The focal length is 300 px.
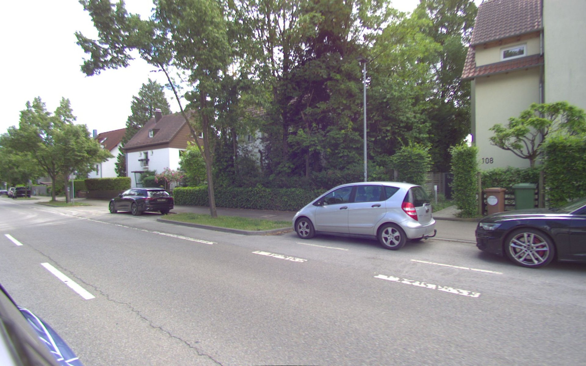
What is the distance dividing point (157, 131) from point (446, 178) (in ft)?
111

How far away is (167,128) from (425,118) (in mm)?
32138

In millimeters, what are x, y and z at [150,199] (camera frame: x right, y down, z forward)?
(-7236, 921, 16003)

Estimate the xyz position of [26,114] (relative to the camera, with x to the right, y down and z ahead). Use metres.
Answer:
(-26.20, -6.58, 30.41)

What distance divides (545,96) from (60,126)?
125 feet

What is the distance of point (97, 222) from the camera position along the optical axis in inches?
519

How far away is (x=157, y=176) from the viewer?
32704 millimetres

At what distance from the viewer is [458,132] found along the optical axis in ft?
76.5

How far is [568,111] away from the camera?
938 centimetres

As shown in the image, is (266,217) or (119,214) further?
(119,214)

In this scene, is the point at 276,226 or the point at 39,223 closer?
the point at 276,226

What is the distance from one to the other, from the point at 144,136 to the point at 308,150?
32.8 metres

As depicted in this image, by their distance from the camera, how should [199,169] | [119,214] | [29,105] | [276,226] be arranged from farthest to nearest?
[29,105], [199,169], [119,214], [276,226]

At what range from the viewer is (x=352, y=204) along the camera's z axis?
7680mm

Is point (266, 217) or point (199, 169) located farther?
point (199, 169)

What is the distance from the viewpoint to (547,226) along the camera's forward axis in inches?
214

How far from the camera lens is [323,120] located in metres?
15.0

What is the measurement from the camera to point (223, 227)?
33.2 ft

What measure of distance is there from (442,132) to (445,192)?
7726 mm

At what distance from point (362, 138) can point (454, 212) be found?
460cm

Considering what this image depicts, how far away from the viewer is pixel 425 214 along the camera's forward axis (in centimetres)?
711

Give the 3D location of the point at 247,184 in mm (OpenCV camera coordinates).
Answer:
(-2282, 116, 17101)

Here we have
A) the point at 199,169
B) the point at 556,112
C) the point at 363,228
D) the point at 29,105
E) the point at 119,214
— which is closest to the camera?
the point at 363,228
